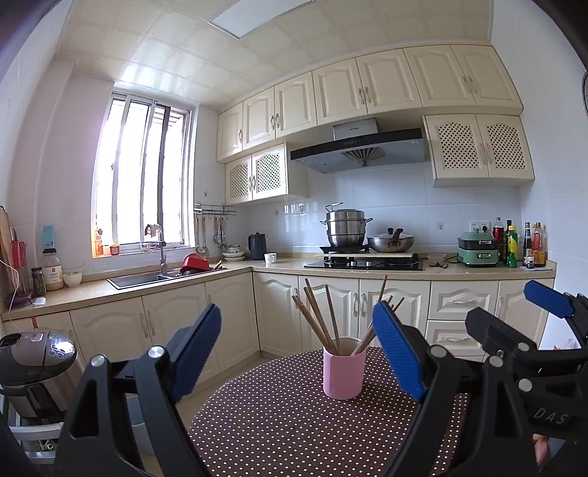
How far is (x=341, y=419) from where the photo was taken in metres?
0.281

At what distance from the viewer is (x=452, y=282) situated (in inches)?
35.89

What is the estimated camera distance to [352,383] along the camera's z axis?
329 millimetres

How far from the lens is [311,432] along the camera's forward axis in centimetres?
26.0

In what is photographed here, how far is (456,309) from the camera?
90.0 centimetres

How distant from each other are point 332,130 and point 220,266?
123.2 cm

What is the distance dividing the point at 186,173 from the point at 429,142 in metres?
1.883

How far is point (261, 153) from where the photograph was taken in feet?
5.877

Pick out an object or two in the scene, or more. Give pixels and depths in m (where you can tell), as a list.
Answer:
- steel sink (140,280)
- pink cylindrical cup (344,372): 0.329 m
- cream-fronted kitchen counter (235,270): 1.402 m

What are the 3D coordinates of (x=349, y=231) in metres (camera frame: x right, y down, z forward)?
(0.350, -0.074, 1.421)

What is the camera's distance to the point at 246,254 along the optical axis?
196.3 cm

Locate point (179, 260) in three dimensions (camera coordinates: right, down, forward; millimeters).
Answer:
(-893, 132, 1575)

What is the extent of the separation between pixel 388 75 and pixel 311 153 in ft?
2.627

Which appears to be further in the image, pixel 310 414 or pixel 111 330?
pixel 111 330

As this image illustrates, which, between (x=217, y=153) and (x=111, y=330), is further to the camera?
(x=217, y=153)

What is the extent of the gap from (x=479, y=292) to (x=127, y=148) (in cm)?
247.0

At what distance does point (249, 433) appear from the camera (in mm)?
256

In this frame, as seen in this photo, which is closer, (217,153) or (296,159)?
(296,159)
